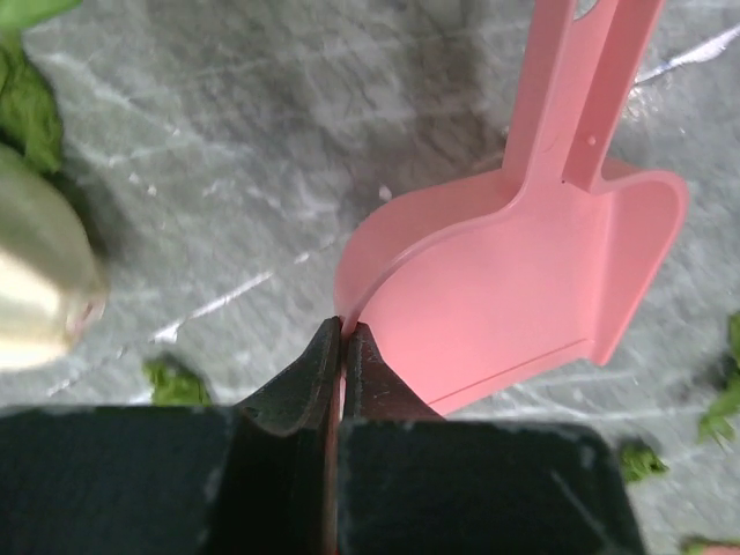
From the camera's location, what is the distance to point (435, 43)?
18.6cm

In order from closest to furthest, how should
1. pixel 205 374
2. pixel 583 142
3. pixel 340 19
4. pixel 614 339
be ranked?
pixel 583 142, pixel 340 19, pixel 614 339, pixel 205 374

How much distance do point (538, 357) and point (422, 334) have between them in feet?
0.226

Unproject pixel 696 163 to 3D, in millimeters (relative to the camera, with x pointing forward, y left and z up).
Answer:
(192, -141, 50)

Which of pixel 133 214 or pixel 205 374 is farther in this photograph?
pixel 205 374

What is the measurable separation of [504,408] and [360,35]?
212mm

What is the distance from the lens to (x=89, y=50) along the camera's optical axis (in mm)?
206

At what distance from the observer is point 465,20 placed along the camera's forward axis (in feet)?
0.592

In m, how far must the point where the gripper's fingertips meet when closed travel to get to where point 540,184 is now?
0.081

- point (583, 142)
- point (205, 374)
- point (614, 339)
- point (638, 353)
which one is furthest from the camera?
point (205, 374)

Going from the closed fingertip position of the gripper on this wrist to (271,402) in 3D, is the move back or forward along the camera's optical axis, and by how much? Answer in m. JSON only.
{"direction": "back", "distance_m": 0.069}

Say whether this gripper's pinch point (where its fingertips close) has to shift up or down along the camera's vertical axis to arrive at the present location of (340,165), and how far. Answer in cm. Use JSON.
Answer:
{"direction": "up", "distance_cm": 7.2}

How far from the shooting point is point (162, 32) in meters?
0.198

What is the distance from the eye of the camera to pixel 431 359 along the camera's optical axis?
0.637ft

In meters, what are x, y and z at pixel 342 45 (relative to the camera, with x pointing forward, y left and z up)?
(0.191, 0.011, 0.100)

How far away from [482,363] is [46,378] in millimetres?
295

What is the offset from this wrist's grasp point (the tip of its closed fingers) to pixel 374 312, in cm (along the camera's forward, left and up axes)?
(1.9, -0.8, 0.6)

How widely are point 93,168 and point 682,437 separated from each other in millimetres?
358

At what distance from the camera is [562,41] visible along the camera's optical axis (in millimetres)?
110

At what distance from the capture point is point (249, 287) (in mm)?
253

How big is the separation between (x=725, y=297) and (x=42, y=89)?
34.3cm

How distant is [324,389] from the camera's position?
0.295 ft

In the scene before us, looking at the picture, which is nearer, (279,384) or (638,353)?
(279,384)

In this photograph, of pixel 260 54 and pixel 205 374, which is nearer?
pixel 260 54

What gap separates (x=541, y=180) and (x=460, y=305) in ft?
0.194

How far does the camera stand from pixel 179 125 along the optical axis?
8.51 inches

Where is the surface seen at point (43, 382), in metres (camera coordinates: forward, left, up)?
(0.311, 0.226, -0.071)
